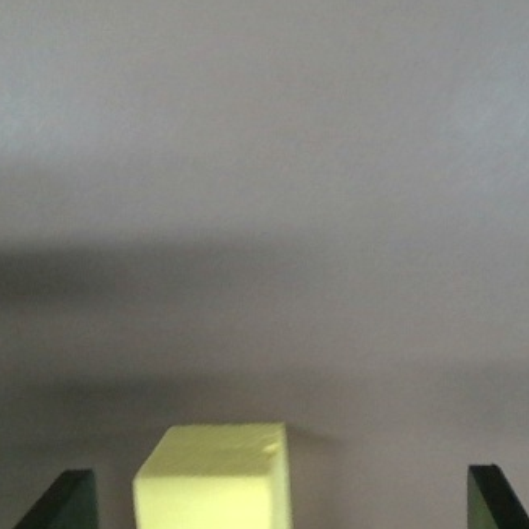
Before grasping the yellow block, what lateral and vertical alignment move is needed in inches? 1.4 left; 2.1 down
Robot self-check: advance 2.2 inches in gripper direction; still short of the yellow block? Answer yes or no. Yes
